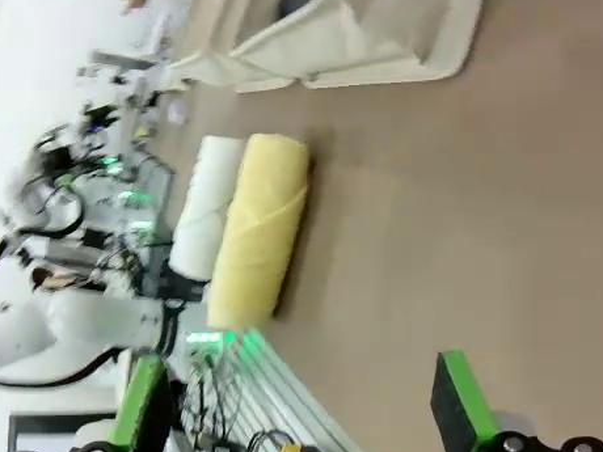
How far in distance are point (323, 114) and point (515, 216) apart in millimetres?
309

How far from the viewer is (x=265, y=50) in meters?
0.454

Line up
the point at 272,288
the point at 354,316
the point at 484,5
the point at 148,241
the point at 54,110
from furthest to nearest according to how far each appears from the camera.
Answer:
the point at 54,110
the point at 148,241
the point at 272,288
the point at 354,316
the point at 484,5

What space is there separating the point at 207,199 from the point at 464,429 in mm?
605

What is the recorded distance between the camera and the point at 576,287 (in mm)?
242

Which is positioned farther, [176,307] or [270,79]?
[176,307]

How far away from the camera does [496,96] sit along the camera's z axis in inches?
12.72

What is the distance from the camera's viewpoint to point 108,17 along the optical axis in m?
4.076

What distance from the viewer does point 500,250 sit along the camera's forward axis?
11.74 inches

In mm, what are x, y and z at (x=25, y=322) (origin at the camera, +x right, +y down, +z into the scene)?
(-558, 190, 835)

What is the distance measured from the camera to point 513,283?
28.4 cm

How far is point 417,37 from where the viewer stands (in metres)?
0.351

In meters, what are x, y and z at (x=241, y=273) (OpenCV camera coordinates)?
(-0.065, 0.051, 0.518)

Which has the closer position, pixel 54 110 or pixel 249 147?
pixel 249 147

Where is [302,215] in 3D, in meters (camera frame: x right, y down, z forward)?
(0.001, -0.012, 0.547)

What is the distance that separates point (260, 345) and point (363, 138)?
1.801 ft

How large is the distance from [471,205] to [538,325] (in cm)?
10.4

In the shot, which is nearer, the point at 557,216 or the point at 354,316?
the point at 557,216

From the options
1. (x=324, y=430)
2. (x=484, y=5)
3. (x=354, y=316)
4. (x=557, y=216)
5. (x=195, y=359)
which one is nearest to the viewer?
(x=557, y=216)

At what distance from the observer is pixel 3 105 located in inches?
153.34

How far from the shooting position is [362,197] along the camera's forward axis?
45.0cm

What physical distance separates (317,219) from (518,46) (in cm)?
28.0

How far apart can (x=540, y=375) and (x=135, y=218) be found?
77.50 inches
